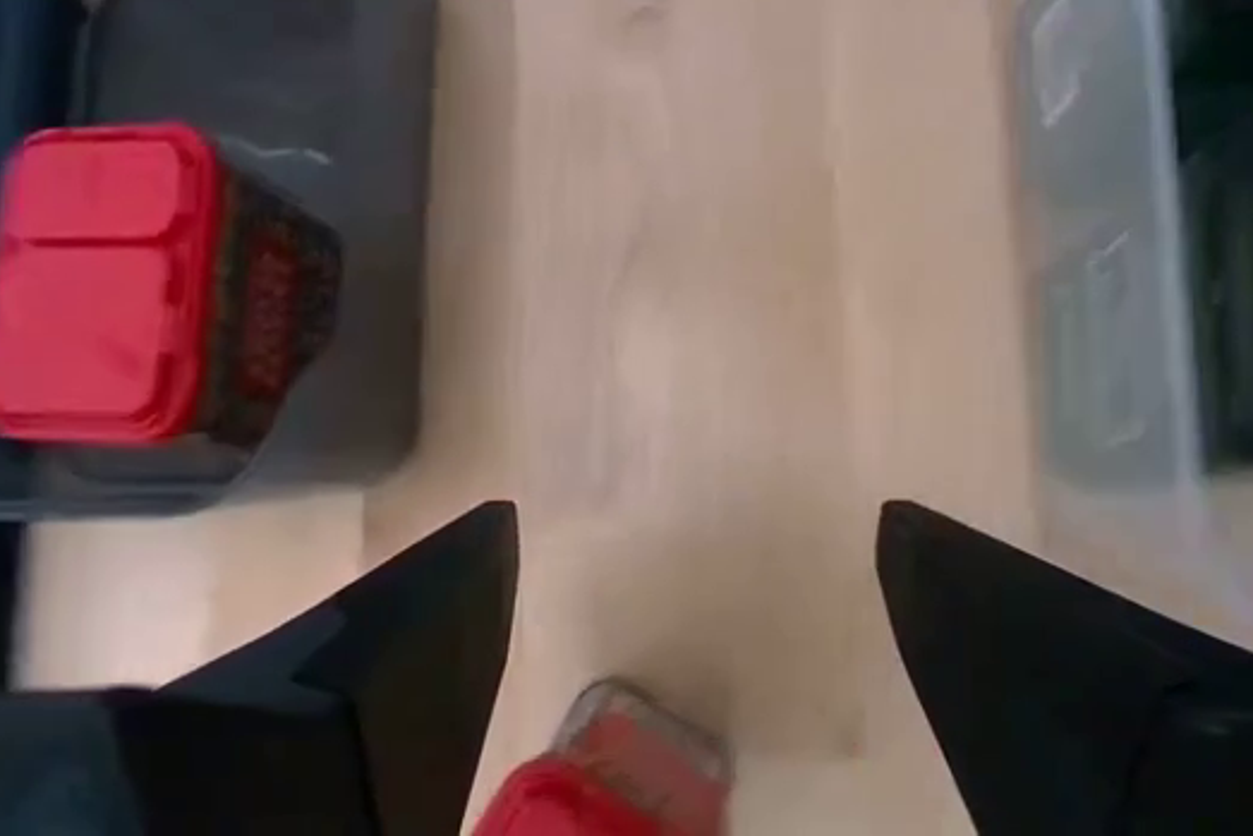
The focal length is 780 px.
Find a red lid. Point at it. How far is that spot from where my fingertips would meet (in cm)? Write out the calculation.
Where the fingertips would meet: pixel (695, 548), depth ≈ 11.0 cm
Red lid: pixel (94, 341), depth ≈ 15.1 cm
Forward = object depth - fingertip depth = 15.1 - 11.0 = 4.1 cm
Right of the fingertips ≈ -11.4 cm
Down from the fingertips ≈ -3.3 cm
Straight-line distance = √(forward² + right² + down²) = √(4.1² + (-11.4)² + (-3.3)²) = 12.6 cm
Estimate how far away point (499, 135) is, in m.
0.239
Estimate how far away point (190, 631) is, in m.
0.231
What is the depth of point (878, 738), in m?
0.201
